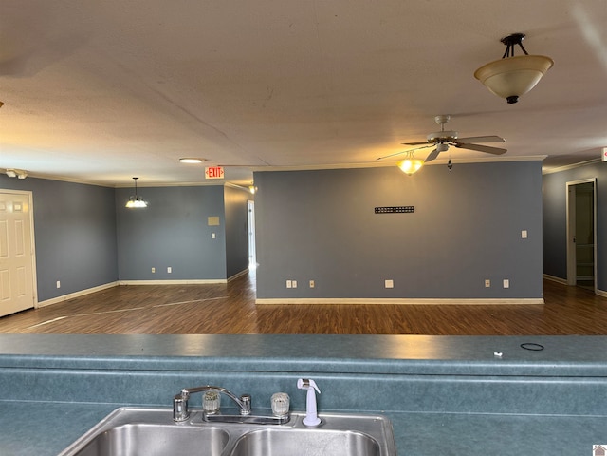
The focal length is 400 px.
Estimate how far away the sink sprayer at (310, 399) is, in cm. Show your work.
Edge pixels: (307, 378), (314, 427)
Actual span ≈ 14.8 cm
Span in pixels = √((314 − 307)² + (427 − 378)²) = 49 px
Depth = focal length × actual span / span in pixels = 400 × 14.8 / 49 = 120.8 cm
